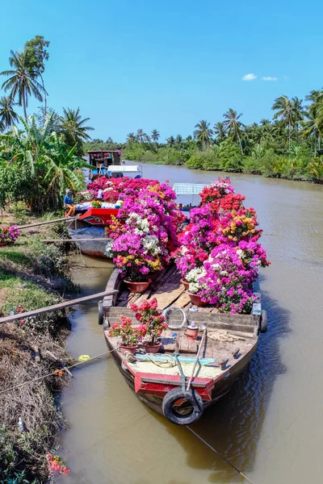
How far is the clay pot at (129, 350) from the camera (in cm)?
541.4
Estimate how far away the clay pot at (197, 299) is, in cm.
733.2
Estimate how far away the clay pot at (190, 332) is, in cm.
588.7
